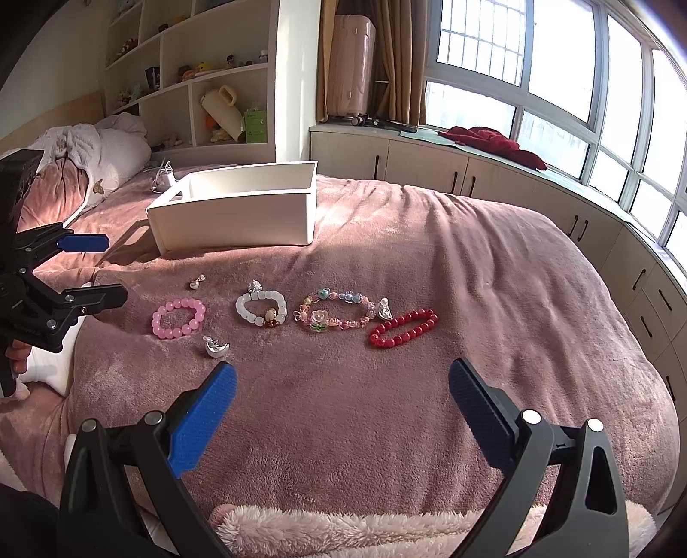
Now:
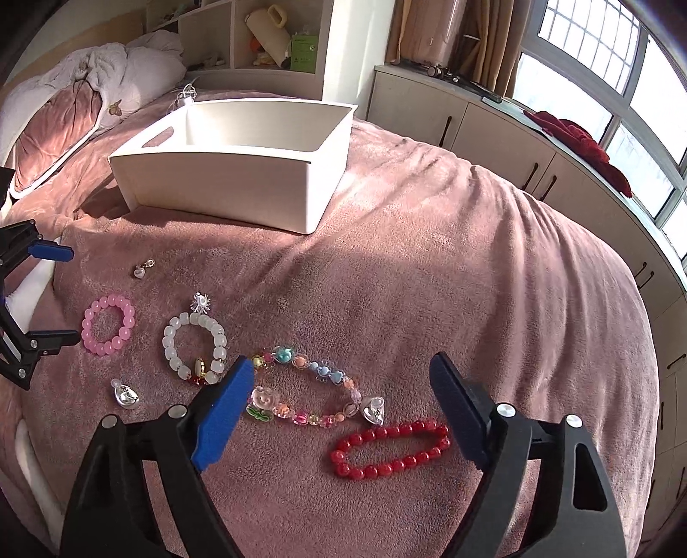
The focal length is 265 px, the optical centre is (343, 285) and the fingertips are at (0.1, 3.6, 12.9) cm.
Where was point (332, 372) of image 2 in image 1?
[353, 295]
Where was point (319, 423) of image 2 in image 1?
[356, 325]
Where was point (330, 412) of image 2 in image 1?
[360, 317]
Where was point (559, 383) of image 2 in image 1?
[499, 283]
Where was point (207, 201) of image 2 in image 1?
[231, 235]
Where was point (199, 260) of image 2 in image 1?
[243, 268]
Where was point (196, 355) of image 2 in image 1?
[264, 311]
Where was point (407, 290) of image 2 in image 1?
[379, 255]
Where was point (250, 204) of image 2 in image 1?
[264, 232]
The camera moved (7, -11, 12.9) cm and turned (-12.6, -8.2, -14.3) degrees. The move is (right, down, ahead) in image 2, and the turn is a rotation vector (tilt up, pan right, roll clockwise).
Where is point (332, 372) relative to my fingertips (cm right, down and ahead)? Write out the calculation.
Match in image 1: (353, 295)
Lens distortion: small
With the camera's turn undone = (353, 295) rotated by (12.6, 8.2, 14.3) degrees = (396, 243)
Parallax in y = 243 − 372 = -129 px
Pixels from centre = 243 − 285 = -42 px
Depth = (focal length × move down − pixels from centre × move ahead) ÷ parallax = (265 × (-11) − (-42) × 12.9) ÷ (-129) = (-2915 − (-541.8)) ÷ (-129) = -2373.2 ÷ (-129) = 18.4 cm
Right of the camera ≈ -0.8 cm
Down from the camera ≈ 6.3 cm
From the fingertips = (right, down, depth) − fingertips = (-0.8, 6.3, 18.4) − (0.1, 3.6, 12.9) = (-0.9, 2.7, 5.5) cm
Between the fingers? no
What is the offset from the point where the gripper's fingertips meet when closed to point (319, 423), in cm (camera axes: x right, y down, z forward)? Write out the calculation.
Match in image 1: (356, 325)
Lens distortion: too large to triangulate
Estimated depth ≈ 16.7 cm
Right of the camera ≈ -1.7 cm
Down from the camera ≈ 9.7 cm
From the fingertips = (right, down, depth) − fingertips = (-1.7, 9.7, 16.7) − (0.1, 3.6, 12.9) = (-1.8, 6.1, 3.8) cm
Between the fingers? no
